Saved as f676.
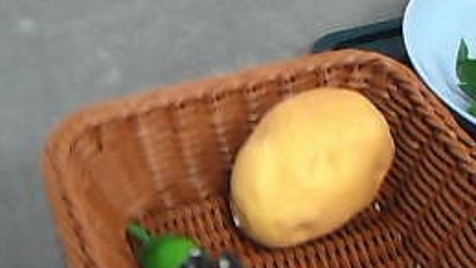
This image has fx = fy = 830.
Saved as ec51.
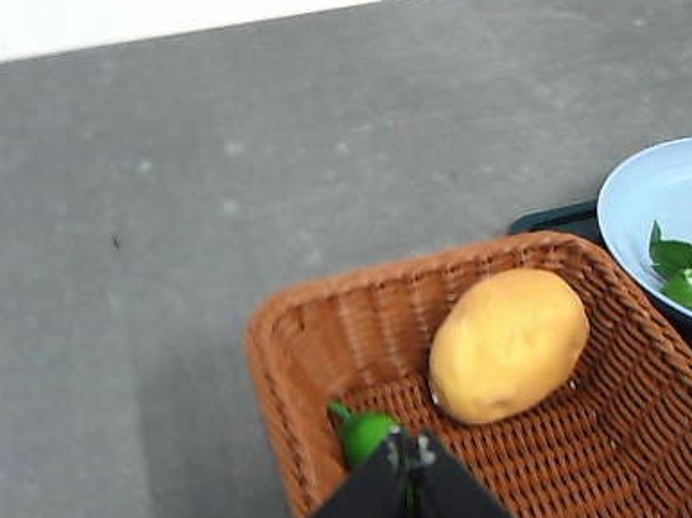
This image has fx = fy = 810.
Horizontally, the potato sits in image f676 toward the right.
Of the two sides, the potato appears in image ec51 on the right.
